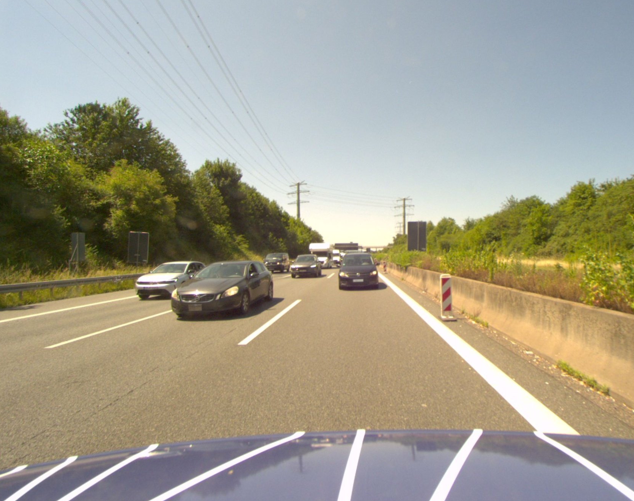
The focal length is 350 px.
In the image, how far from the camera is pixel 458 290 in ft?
29.2

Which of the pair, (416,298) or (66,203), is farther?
(66,203)

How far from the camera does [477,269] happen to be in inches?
351

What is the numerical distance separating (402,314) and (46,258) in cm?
2137

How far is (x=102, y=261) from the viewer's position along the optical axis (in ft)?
82.9

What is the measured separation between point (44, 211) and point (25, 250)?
2511mm

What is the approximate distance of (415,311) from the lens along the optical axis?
9.29 m

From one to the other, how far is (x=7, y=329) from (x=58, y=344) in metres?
3.41

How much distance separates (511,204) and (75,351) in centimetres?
6865

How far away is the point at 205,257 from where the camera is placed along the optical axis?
133 feet

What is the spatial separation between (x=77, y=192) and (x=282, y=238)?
52568 millimetres

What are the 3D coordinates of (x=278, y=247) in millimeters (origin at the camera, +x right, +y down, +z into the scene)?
(-7838, -567, 79155)

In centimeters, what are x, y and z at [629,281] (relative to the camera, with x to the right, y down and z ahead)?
(311, 31, 303)

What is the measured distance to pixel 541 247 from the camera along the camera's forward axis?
144 ft

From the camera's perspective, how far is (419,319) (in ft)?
27.3

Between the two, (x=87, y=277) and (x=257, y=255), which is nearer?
(x=87, y=277)

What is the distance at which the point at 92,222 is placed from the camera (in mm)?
26583

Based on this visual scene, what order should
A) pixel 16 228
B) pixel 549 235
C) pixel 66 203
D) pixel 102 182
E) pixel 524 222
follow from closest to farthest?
1. pixel 16 228
2. pixel 66 203
3. pixel 102 182
4. pixel 549 235
5. pixel 524 222

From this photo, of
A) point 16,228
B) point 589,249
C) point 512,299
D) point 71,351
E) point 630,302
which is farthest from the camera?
point 589,249

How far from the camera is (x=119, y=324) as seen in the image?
977 cm

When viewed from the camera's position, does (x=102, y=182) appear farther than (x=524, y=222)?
No

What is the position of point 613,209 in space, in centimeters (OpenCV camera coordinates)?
(3182, -438, 3307)

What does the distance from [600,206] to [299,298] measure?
42.0 metres
